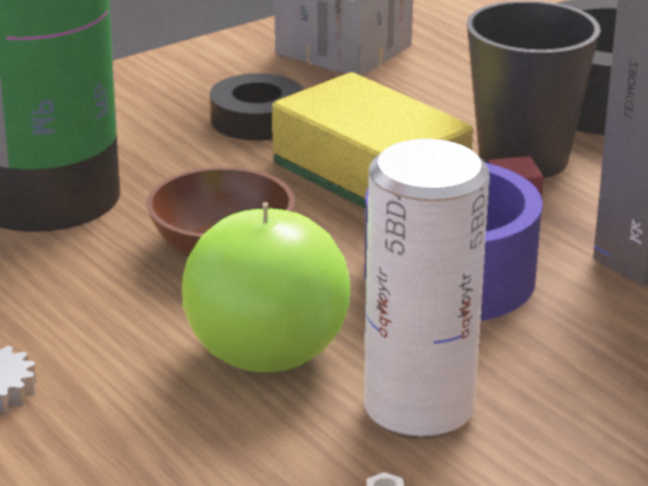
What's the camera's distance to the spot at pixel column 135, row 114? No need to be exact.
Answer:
Approx. 1.11 metres.
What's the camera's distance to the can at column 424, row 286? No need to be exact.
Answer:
Approx. 0.77 metres.
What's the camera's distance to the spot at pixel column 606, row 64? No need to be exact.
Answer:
Approx. 1.07 metres.
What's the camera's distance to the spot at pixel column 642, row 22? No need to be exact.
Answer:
Approx. 0.87 metres.
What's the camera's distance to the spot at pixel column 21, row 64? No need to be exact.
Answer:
Approx. 0.93 metres.
